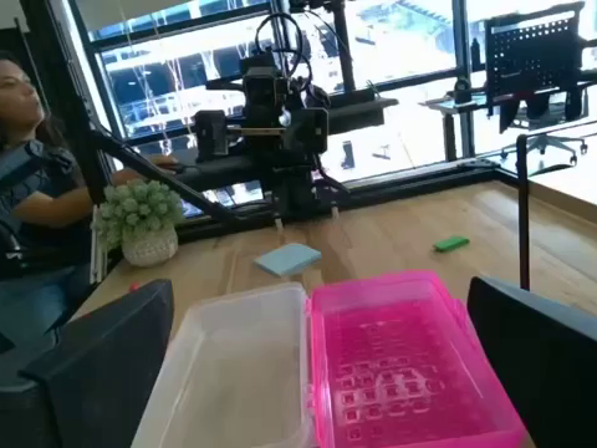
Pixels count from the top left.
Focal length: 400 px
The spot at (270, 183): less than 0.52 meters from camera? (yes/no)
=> No.
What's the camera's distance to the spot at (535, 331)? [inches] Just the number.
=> 3.3
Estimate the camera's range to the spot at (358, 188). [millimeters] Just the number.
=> 814
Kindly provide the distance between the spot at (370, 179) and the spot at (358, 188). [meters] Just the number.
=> 0.073
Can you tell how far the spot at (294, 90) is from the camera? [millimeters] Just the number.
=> 613
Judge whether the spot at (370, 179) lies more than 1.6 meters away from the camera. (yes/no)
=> No.
